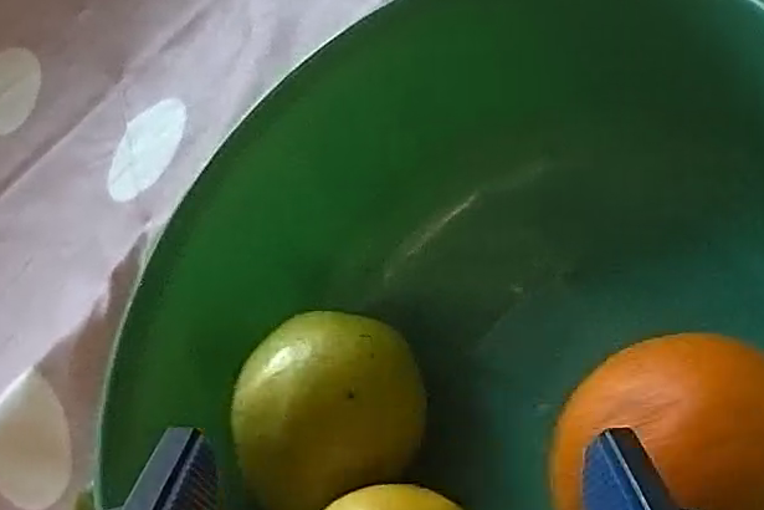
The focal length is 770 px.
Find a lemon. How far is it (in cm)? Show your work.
Pixel: (331, 394)
Endpoints: (236, 458), (413, 357)
Size in the image = sqrt((413 - 236)^2 + (458 - 357)^2) = 204 px
Physical size ≈ 5.8 cm
Distance = focal length * physical size / size in the image = 770 * 5.8 / 204 = 21.9 cm
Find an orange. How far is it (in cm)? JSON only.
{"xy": [731, 434], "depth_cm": 12.5}
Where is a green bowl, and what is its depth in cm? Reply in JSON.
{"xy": [552, 159], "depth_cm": 23.1}
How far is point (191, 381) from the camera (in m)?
0.225
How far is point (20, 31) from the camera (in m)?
0.520
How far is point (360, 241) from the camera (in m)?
0.253
